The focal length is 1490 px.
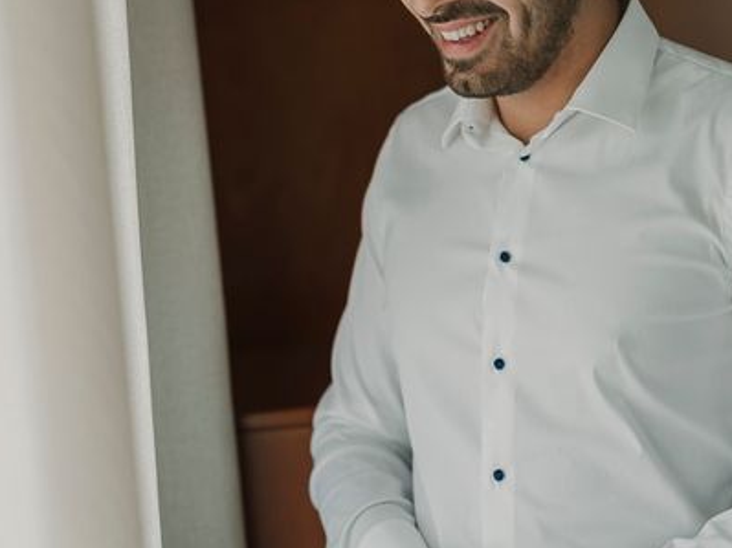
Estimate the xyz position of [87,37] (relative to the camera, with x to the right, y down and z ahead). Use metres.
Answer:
(-0.30, -0.25, 1.59)

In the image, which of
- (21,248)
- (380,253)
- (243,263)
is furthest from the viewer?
(243,263)

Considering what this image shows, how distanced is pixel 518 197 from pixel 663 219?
0.16 meters

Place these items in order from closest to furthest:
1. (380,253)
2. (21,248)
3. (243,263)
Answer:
(21,248), (380,253), (243,263)

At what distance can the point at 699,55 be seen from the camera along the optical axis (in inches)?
62.5

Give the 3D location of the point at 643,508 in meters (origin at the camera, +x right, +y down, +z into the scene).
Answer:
(0.28, 0.23, 1.50)

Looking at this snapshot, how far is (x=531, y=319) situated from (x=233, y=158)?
3.34 feet

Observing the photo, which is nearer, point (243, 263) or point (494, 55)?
point (494, 55)

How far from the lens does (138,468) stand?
1.59m

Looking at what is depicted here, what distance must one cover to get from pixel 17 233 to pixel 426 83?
46.4 inches

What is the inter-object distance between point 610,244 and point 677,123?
14 cm

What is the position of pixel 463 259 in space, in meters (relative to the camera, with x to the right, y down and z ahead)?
(0.11, -0.02, 1.63)

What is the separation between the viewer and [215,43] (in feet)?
8.09

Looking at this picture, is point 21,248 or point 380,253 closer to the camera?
point 21,248

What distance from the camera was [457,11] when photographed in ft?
5.01

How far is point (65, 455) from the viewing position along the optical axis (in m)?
1.50

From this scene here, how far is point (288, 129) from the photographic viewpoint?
2482mm

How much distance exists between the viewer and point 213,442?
188 centimetres

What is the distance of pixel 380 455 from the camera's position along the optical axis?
1.75 metres

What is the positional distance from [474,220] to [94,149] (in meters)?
0.42

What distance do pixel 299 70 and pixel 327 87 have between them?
0.05 metres

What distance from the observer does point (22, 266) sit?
1.47 metres
